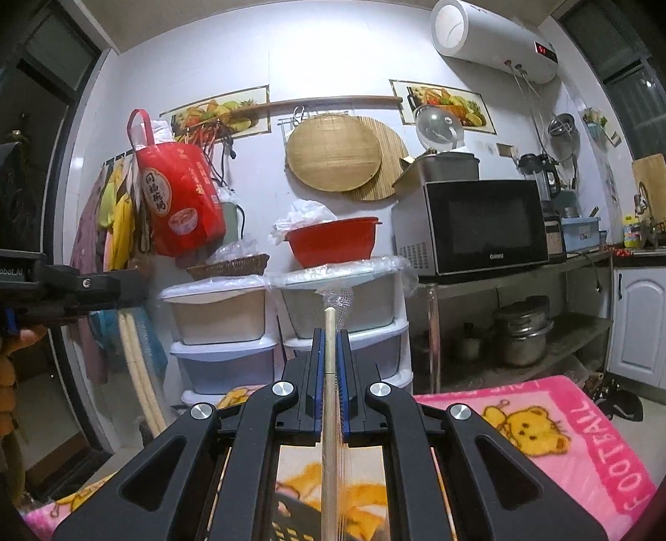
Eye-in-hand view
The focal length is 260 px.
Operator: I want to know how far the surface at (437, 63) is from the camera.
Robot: 42.1 in.
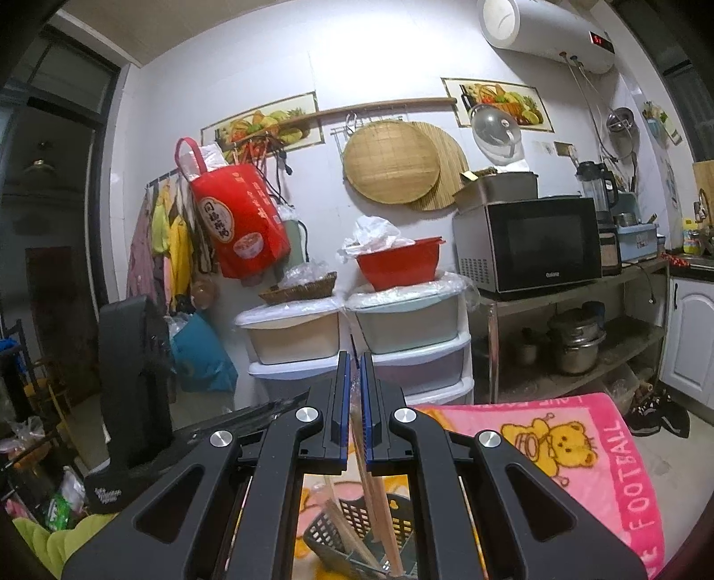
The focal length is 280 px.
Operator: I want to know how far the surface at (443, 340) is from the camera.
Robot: 30.3 in.
